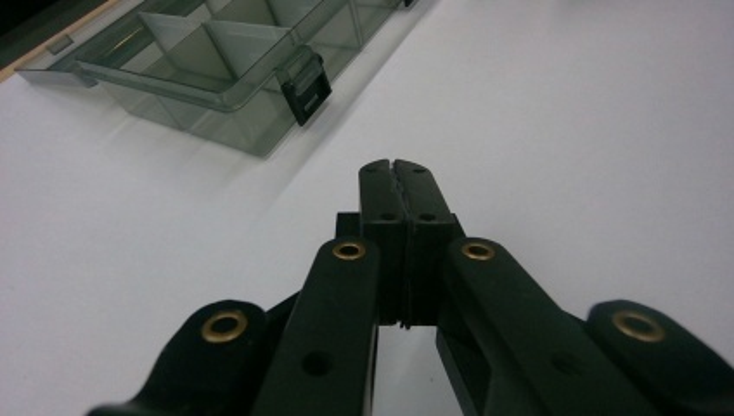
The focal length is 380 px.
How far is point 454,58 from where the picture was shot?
207mm

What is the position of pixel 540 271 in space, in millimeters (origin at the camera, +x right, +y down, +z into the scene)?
(59, 22, 127)

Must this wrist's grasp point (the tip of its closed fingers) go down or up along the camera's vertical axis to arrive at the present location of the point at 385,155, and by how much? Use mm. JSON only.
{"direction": "up", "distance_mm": 26}

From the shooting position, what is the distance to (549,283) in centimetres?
12.4

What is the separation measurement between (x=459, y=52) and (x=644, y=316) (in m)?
0.18

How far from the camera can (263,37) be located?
186mm

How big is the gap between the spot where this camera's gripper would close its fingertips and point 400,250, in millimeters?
28

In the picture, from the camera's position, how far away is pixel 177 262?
0.532 feet

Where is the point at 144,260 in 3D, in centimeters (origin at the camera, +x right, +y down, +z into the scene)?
(-9.9, 2.4, 16.7)

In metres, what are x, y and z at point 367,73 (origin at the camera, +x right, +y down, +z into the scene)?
(0.000, -0.076, 0.214)

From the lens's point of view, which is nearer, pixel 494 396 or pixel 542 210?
pixel 494 396

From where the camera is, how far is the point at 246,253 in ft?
0.52

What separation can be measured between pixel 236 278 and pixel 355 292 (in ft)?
0.33

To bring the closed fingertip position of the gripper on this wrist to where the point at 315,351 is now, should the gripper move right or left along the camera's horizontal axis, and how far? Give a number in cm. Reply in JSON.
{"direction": "left", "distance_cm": 1.7}

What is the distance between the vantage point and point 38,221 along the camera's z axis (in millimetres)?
199

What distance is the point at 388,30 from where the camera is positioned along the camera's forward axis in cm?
23.7

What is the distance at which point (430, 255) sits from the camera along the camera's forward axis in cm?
8.3

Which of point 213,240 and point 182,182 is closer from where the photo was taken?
point 213,240

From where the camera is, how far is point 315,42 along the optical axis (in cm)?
18.8

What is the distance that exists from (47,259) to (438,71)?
0.715 ft

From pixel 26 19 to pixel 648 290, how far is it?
1.96 meters

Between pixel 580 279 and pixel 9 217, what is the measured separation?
0.28 m

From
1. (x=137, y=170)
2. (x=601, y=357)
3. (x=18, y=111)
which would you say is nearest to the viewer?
(x=601, y=357)

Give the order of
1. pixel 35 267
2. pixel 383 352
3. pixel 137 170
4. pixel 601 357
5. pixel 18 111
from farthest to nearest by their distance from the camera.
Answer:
pixel 18 111 > pixel 137 170 > pixel 35 267 > pixel 383 352 > pixel 601 357

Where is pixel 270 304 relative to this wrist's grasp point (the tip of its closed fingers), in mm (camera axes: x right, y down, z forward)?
(-45, 33, 26)

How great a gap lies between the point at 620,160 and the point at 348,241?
0.13 m
